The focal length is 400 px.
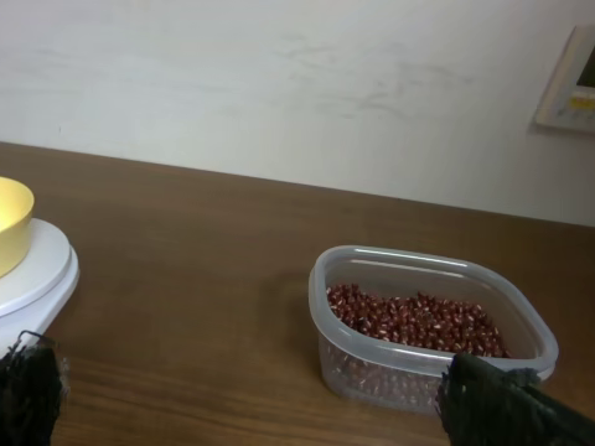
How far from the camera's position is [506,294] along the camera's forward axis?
32.4cm

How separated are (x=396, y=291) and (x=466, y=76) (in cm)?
34.7

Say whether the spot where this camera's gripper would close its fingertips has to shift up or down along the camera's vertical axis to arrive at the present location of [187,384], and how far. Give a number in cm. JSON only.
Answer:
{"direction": "down", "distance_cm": 8.1}

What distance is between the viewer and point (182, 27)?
20.40 inches

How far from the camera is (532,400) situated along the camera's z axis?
73 mm

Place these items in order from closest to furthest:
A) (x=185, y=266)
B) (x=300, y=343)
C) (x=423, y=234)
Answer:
(x=300, y=343)
(x=185, y=266)
(x=423, y=234)

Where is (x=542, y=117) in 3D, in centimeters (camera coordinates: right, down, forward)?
(32.3, -14.1, 56.8)

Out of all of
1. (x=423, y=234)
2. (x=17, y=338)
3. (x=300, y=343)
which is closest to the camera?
(x=17, y=338)

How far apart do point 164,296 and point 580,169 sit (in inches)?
23.48

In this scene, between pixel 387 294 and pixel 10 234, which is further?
pixel 387 294

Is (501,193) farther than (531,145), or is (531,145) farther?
(501,193)

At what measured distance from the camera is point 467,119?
57.7 cm

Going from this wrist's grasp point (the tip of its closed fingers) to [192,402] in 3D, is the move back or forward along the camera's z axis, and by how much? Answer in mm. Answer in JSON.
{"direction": "forward", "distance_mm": 176}

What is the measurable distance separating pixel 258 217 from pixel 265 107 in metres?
0.167

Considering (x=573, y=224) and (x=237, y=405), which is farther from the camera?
(x=573, y=224)

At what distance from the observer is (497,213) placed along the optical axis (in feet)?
2.127

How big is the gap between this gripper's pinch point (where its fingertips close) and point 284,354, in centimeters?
24.0

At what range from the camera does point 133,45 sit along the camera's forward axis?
0.528 m

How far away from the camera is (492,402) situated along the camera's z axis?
0.081 meters

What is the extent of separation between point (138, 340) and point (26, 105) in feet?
1.549

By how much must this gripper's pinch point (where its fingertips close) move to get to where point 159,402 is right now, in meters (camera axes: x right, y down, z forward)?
(-0.084, 0.088, 0.171)

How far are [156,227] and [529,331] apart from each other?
367mm

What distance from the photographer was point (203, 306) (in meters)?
0.355

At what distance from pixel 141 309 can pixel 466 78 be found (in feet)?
1.610

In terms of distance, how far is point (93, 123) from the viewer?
22.87 inches

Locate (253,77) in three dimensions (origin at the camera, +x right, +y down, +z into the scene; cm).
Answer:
(-6.2, -20.0, 55.0)

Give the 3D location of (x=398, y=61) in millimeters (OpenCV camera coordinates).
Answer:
(130, -211, 539)
